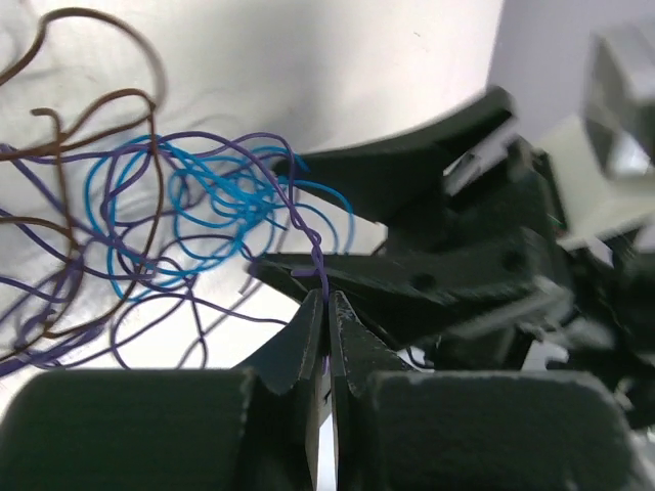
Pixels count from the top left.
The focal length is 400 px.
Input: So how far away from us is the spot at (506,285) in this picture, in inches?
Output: 5.3 in
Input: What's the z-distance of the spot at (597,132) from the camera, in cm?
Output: 14.8 cm
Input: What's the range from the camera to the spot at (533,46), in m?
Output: 0.495 m
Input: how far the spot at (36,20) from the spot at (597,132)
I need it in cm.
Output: 18.6 cm
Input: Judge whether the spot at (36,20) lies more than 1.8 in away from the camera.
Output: yes
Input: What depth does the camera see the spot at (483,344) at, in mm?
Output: 350 mm
